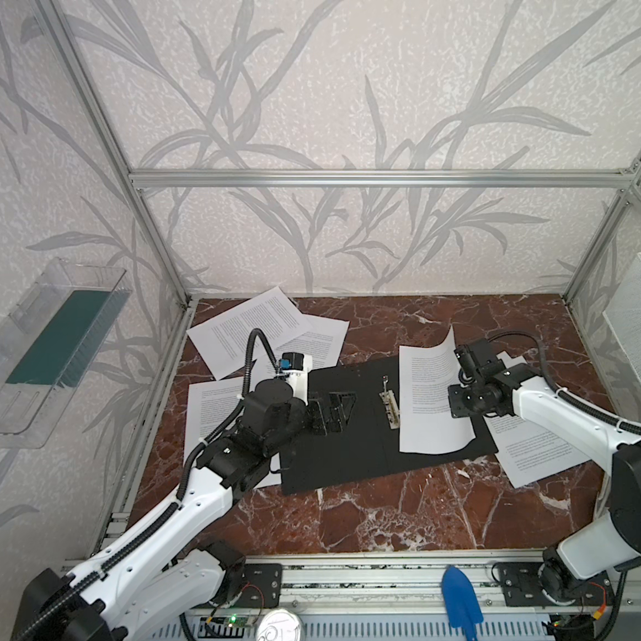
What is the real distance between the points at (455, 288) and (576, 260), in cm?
35.1
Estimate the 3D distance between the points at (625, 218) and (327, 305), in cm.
82.1
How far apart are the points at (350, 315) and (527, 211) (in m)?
0.555
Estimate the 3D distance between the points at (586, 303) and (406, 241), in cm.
58.0
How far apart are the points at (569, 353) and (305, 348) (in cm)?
72.2
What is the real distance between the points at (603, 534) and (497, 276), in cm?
83.3
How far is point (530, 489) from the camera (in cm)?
87.6
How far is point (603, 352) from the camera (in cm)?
113.9
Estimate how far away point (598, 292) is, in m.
1.165
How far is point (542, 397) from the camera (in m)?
0.590
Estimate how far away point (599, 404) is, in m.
1.011
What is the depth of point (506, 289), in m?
1.285
